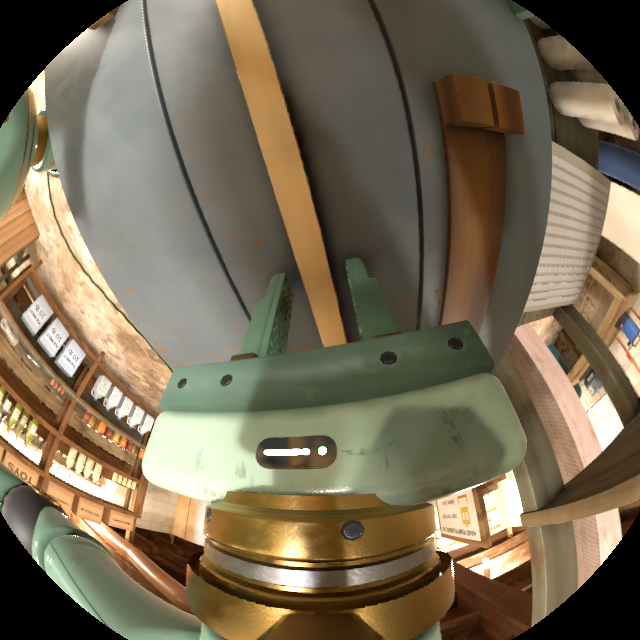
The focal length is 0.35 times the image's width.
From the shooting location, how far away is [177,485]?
0.133 feet

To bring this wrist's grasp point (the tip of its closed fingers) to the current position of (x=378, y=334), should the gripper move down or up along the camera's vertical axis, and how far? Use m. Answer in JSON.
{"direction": "down", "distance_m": 0.034}

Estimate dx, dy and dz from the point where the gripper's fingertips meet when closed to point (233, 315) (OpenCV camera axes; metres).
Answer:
(-0.071, 0.024, 0.027)

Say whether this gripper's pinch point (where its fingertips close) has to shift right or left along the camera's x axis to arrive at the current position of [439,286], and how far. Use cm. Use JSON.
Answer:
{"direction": "right", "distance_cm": 9.6}

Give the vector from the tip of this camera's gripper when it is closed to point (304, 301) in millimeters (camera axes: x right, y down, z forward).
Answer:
(-11, 14, 19)

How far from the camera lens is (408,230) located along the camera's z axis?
0.435 ft

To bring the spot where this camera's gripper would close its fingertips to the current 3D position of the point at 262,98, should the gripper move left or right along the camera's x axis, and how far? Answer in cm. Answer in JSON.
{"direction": "left", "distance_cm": 2.8}

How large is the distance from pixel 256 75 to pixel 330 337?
0.612ft

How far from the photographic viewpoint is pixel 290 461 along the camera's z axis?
0.138ft

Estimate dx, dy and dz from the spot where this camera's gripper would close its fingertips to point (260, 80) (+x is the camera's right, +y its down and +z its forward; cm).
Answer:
(-2.9, -9.4, -8.6)

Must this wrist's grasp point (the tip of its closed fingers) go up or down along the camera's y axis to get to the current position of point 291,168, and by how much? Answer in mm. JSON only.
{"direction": "up", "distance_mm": 52}

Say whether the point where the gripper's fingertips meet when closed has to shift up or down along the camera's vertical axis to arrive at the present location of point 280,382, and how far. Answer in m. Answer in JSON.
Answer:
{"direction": "down", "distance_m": 0.046}

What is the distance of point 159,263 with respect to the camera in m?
0.142

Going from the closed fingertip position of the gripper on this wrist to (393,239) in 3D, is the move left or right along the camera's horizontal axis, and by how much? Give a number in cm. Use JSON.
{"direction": "right", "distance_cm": 5.0}

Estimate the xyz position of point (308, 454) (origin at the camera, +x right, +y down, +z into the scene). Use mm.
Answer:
(-2, 29, 43)

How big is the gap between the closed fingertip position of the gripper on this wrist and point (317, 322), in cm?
3.6

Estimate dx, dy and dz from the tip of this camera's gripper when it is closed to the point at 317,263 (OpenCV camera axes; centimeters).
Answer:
(-0.1, -0.7, -1.2)

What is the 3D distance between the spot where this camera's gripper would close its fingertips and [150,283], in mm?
144

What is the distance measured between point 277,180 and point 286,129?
0.030 m
